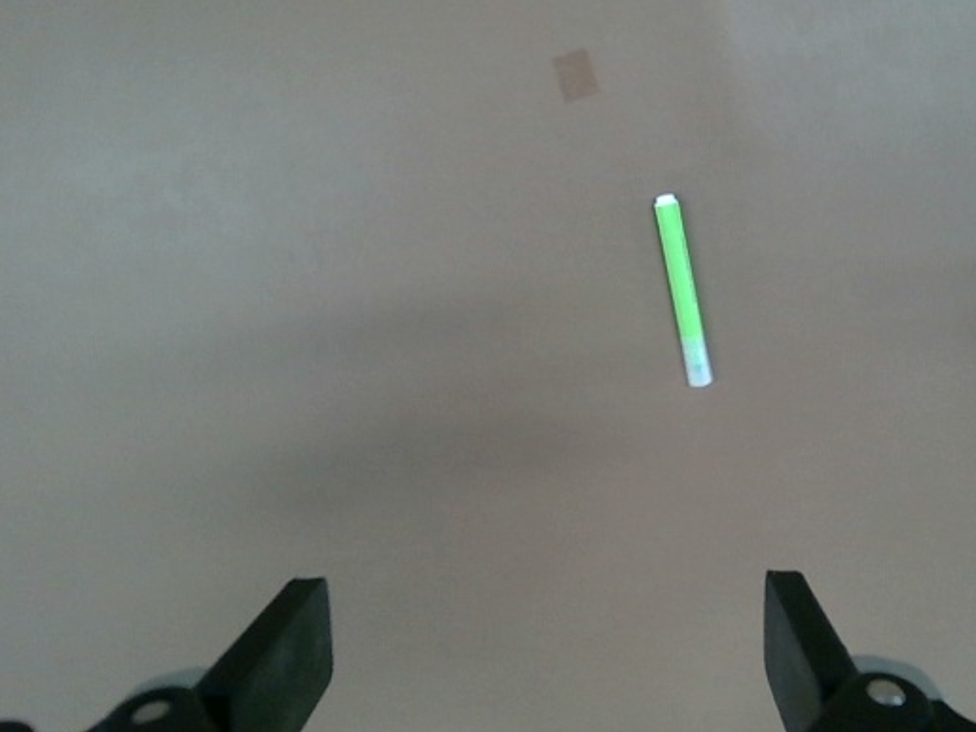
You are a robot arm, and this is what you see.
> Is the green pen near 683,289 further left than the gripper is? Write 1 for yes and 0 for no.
0
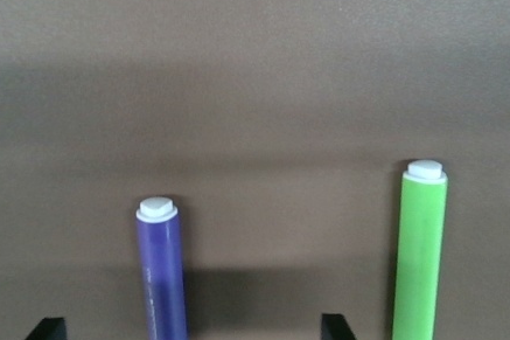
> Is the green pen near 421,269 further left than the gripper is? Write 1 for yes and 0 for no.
0
